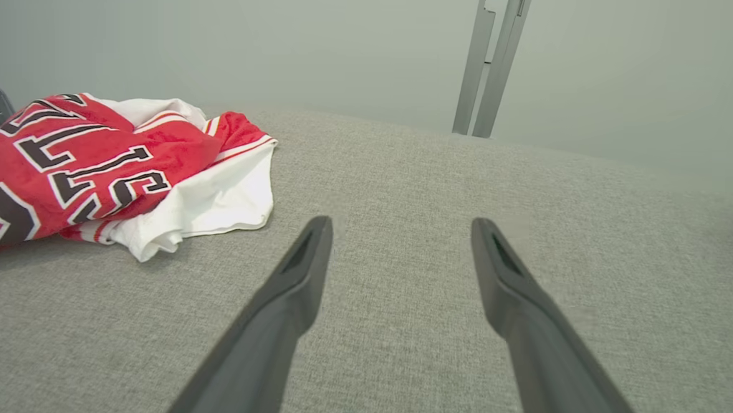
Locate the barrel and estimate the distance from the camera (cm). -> I don't see any barrel in this image.
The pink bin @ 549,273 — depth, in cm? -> I don't see any pink bin in this image.
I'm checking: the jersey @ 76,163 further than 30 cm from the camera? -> No.
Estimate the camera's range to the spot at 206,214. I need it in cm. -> Approximately 25.5 cm.
